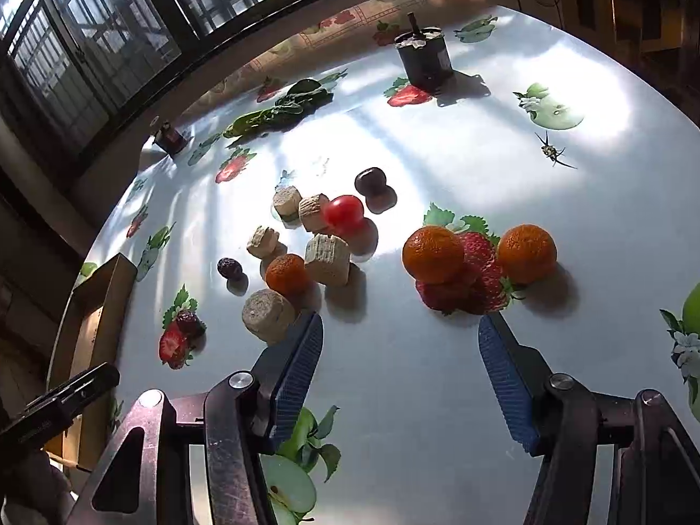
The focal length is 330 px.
Does the cherry tomato located at [346, 212] fit in 0.47 in of space side to side? Yes or no? No.
Does the pale banana chunk located at [328, 253] fit in 2.1 in of space side to side? Yes or no? Yes.
depth of the cherry tomato located at [346, 212]
Answer in a sentence. In camera coordinates, the cherry tomato located at [346, 212] has a depth of 9.1 in.
Quick one: depth of the pale banana chunk located at [328, 253]? Answer in a sentence. The scene depth at the pale banana chunk located at [328, 253] is 8.0 in.
Estimate the distance that separates the pale banana chunk located at [328, 253] and the cherry tomato located at [346, 212]. Answer in a sentence. The direct distance between the pale banana chunk located at [328, 253] and the cherry tomato located at [346, 212] works out to 1.5 in.
